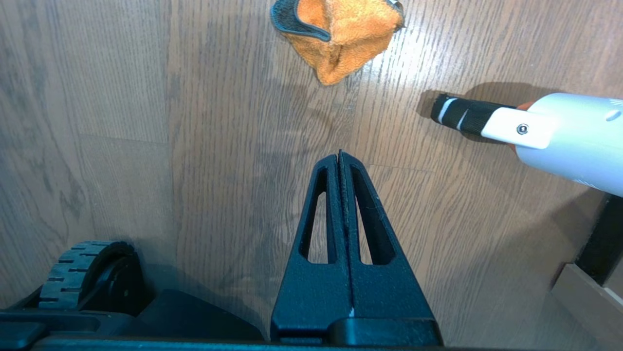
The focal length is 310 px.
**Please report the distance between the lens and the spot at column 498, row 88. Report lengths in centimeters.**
40.2 cm

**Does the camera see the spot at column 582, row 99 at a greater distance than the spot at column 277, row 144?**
no

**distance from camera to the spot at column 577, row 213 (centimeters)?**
46.7 cm

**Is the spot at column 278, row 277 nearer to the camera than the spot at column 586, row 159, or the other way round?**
the spot at column 586, row 159

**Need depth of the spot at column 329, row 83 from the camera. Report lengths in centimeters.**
38.2 cm

